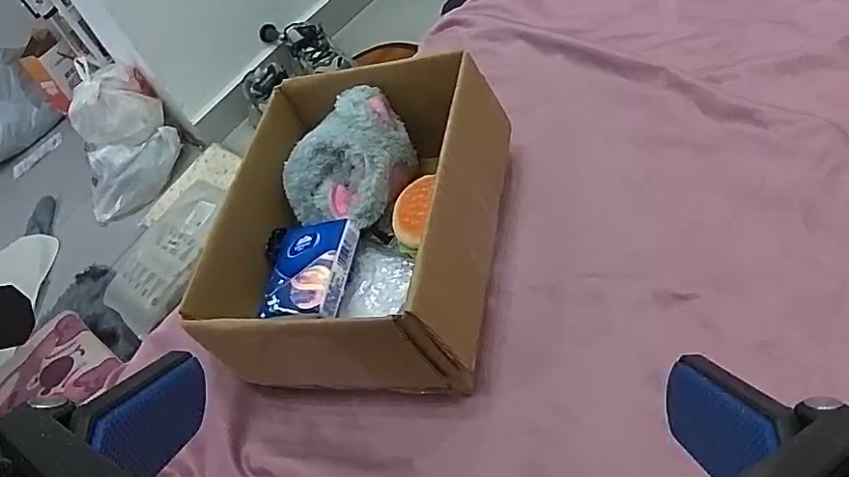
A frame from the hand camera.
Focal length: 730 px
Q1. Scanned at equal distance, which of the box at (459, 126) or the plush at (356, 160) would fill fewer pixels of a time-of-flight sensor's image?
A1. The plush

Q2. Suppose a drawer is sized exactly for the plush. Could the box at (459, 126) go in it?
A2. No

